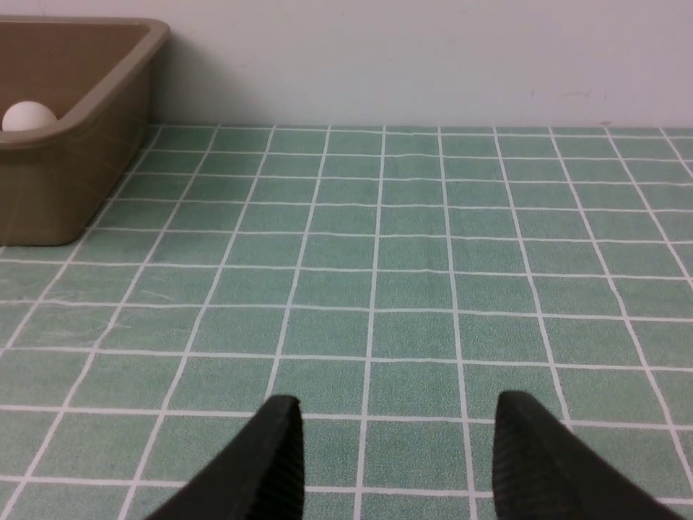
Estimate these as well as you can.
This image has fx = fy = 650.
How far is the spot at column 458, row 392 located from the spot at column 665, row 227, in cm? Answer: 21.0 centimetres
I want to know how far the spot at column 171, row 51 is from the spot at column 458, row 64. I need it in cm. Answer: 23.5 centimetres
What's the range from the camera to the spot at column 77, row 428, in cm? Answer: 30.7 centimetres
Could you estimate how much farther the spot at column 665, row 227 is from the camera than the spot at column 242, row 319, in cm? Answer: 6.0 centimetres
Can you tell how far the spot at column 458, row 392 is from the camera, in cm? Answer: 31.5 centimetres
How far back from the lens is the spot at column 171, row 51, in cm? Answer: 55.0 centimetres
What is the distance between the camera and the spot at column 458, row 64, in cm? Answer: 53.5 centimetres
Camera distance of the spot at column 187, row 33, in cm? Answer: 54.0 centimetres
